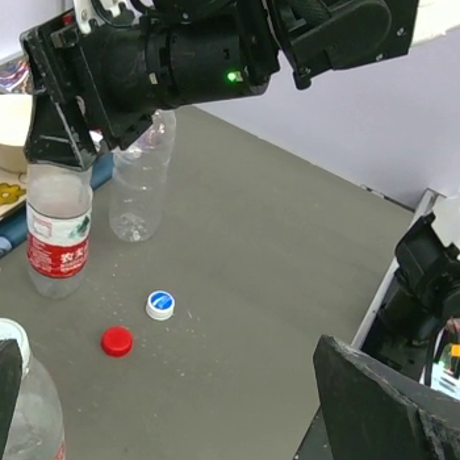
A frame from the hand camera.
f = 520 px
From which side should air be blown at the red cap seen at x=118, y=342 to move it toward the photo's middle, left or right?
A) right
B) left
B
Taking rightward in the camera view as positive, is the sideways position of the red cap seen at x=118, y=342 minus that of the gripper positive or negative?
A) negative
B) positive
A
